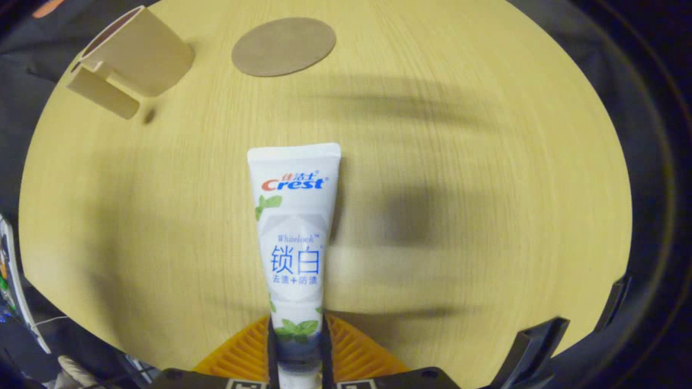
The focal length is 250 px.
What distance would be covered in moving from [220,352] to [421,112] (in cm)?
19.3

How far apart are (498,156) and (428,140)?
5.7 cm

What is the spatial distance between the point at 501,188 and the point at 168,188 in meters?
0.24

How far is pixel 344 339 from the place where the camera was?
96 millimetres

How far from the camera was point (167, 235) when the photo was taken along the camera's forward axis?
14.2cm

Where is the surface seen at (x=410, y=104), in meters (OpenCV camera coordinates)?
(0.047, -0.071, 0.157)

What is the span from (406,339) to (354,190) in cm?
11.5

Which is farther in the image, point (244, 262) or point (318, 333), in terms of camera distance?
point (244, 262)

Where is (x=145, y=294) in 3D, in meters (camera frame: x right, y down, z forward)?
(-0.160, 0.093, 0.134)

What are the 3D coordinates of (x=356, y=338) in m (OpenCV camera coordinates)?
(0.008, 0.076, 0.097)

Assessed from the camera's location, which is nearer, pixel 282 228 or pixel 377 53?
pixel 282 228

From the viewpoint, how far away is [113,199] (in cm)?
14.8

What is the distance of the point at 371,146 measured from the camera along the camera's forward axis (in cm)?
15.2

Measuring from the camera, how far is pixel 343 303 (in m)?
0.13

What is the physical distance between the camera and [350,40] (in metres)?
0.17

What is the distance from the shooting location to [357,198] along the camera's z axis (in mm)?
146

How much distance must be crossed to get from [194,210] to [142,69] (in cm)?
15.3

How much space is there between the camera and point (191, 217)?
5.68 inches

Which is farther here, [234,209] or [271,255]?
[234,209]

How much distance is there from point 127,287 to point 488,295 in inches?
11.36

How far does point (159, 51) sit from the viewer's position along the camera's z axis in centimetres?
12.7
